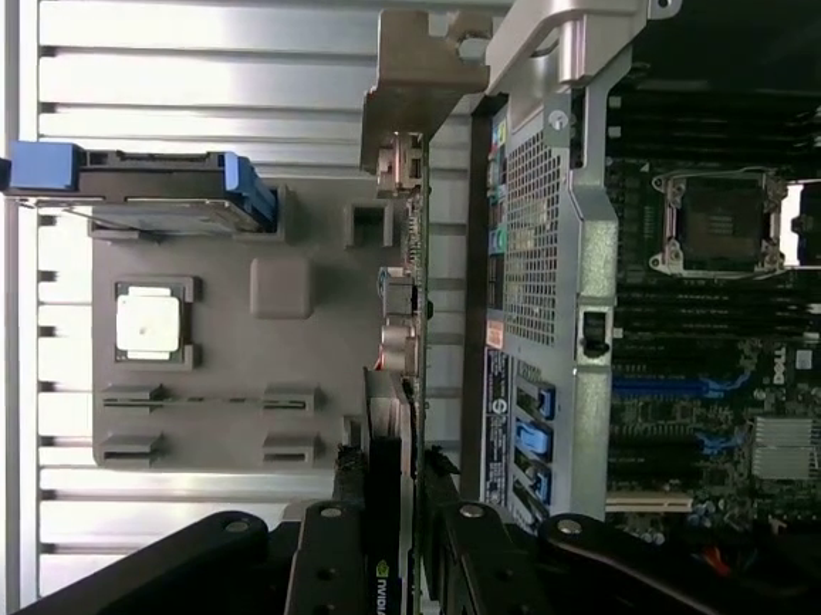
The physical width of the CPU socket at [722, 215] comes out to 0.082 metres.
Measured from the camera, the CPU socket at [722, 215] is 0.391 metres away.
